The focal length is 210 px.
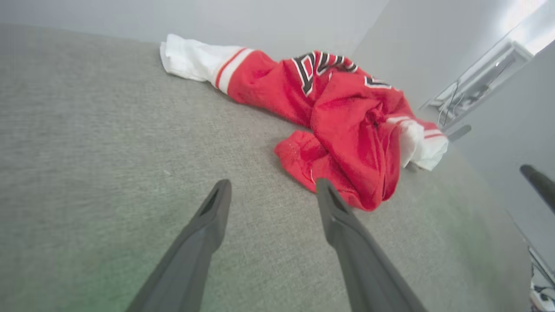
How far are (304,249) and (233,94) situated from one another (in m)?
0.15

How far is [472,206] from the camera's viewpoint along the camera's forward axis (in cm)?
30.1

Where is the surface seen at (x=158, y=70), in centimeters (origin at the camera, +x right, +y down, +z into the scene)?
(-11.3, -7.7, 20.3)

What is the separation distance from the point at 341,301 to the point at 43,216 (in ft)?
0.57

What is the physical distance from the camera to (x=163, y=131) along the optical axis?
0.16m

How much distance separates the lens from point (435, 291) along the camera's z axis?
7.02 inches

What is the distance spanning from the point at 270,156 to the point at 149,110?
10.4 cm

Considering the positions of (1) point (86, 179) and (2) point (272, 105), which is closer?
(1) point (86, 179)

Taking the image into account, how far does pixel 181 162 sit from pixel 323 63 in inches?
6.68

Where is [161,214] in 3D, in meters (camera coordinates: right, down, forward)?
(-0.067, 0.037, 0.123)

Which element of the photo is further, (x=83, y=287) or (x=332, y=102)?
(x=332, y=102)

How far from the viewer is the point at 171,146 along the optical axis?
0.15 meters

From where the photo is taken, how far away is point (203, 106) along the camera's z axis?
19.3cm

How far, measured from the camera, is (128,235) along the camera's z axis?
4.34 inches

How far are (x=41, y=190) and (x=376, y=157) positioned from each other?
228 mm

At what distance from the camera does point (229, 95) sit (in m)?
0.21

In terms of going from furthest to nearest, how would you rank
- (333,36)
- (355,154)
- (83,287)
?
(333,36), (355,154), (83,287)

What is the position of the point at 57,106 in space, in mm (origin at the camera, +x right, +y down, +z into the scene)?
(-150, -30, 140)

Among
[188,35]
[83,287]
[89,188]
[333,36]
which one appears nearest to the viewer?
[83,287]

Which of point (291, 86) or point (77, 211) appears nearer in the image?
point (77, 211)

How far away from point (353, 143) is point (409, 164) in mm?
134

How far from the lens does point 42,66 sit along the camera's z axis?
0.16 metres

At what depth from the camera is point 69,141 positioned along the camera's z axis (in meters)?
0.13
